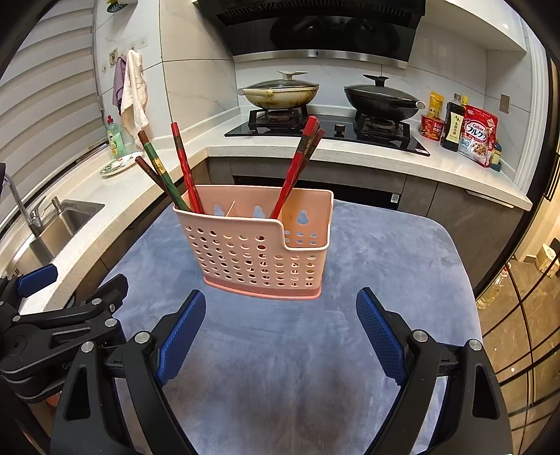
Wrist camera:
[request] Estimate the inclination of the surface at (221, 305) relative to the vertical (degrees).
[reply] 90 degrees.
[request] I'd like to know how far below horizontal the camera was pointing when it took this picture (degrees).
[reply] 40 degrees.
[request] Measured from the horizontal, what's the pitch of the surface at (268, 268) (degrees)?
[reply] 89 degrees.
